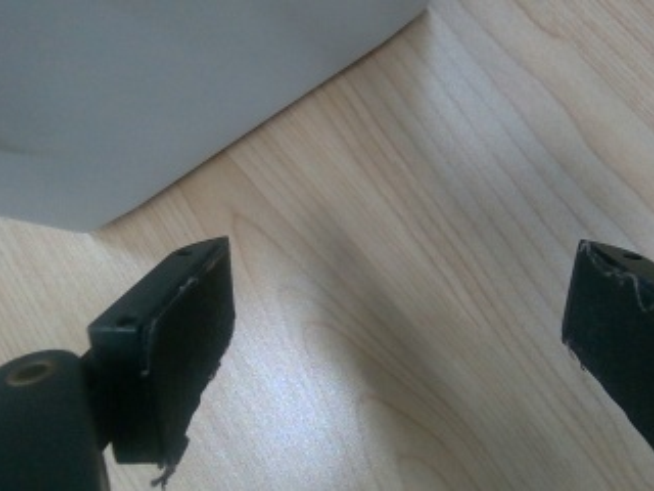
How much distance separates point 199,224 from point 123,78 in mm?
65

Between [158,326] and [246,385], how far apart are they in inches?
3.53

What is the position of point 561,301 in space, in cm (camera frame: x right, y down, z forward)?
(7.5, 1.8, 13.8)

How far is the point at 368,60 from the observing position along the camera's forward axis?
161 millimetres

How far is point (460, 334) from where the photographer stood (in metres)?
0.14

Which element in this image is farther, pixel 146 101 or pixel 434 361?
pixel 434 361

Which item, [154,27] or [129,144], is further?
[129,144]

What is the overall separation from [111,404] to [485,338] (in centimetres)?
11.1

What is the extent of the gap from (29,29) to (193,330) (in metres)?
0.06

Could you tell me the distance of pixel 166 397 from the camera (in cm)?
7.0

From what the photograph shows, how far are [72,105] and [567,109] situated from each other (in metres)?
0.15

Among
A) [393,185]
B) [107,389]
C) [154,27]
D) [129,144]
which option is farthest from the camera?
[393,185]

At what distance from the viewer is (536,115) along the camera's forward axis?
14.8 centimetres

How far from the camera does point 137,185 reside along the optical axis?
148mm

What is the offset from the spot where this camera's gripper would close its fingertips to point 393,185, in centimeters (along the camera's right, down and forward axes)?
(0.7, -2.7, 4.1)

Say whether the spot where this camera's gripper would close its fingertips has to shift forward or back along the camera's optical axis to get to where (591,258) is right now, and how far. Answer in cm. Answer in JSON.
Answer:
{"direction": "back", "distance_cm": 2.6}

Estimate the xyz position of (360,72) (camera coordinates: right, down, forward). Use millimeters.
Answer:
(13, -63, 161)

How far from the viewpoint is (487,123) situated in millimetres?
150

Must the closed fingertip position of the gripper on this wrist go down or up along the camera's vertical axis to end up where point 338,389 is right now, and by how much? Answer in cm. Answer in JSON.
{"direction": "down", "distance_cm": 4.1}

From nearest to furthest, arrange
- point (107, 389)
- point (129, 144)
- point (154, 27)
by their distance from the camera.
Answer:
point (107, 389)
point (154, 27)
point (129, 144)

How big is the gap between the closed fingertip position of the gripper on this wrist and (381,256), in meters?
0.04

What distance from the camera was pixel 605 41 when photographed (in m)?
0.15

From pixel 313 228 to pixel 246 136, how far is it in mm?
43

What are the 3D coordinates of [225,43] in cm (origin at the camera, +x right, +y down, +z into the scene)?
(-2.5, -5.1, 11.4)

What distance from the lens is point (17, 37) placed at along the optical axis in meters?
0.08

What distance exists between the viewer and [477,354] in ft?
0.46
